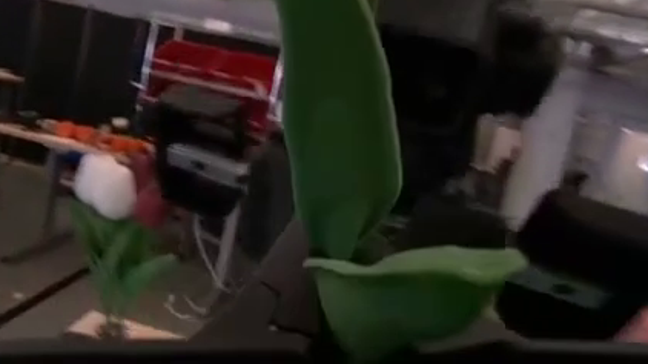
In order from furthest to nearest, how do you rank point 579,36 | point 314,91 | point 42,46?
point 579,36
point 42,46
point 314,91

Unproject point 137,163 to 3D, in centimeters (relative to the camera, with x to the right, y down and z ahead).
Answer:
(-16.9, -1.7, 43.8)

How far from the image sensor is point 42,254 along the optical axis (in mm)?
3107

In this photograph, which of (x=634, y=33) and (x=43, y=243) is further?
(x=634, y=33)

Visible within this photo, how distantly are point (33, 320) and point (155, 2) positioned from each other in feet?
11.142

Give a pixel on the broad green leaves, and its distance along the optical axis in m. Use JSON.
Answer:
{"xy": [333, 138], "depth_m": 0.084}

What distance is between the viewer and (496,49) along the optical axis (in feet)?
0.519

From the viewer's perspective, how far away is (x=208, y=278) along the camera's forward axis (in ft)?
11.139

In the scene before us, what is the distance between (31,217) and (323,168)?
4.219 metres

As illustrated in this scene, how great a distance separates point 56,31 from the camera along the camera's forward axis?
4507 mm

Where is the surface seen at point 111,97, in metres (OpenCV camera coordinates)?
(-2.023, -0.801, 4.546)

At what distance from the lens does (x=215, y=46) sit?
13.847ft

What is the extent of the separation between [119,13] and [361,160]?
17.273ft

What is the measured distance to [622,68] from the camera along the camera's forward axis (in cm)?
523.4

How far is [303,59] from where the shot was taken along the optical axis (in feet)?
0.263

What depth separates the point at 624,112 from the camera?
525.4 cm

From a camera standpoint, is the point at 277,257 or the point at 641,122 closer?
the point at 277,257

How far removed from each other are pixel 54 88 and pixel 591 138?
539.4cm
